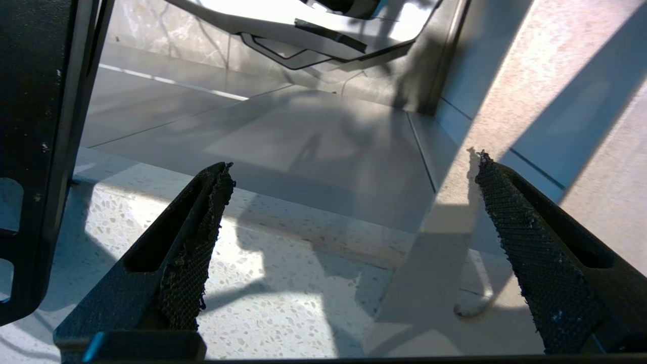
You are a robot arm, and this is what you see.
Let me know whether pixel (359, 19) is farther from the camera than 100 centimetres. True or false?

false

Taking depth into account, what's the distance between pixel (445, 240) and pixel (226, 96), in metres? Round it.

0.50 metres

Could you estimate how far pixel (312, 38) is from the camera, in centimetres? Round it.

63 centimetres

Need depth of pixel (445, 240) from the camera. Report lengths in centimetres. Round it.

15 centimetres

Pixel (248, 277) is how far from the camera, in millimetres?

178 millimetres

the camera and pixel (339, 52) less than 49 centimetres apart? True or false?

false

